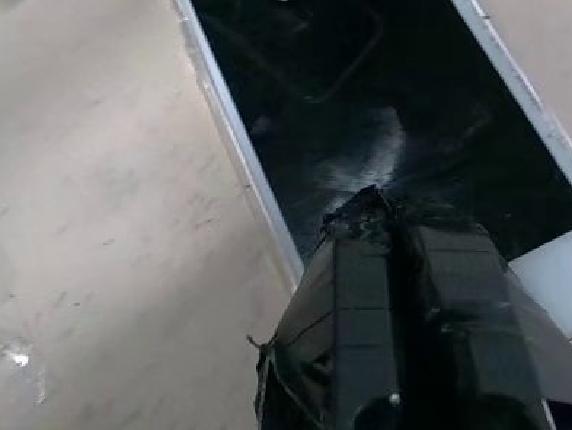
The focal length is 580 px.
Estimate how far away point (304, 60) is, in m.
0.119
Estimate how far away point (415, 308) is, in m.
0.068
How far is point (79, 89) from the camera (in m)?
0.130
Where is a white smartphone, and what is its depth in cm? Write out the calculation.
Location: (376, 79)
Edge pixels: (268, 223), (511, 61)
Size in the image = √((511 − 268)² + (223 − 61)²) = 292 px
Real size ≈ 5.7 cm
Depth = focal length × real size / size in the image = 580 × 5.7 / 292 = 11.3 cm
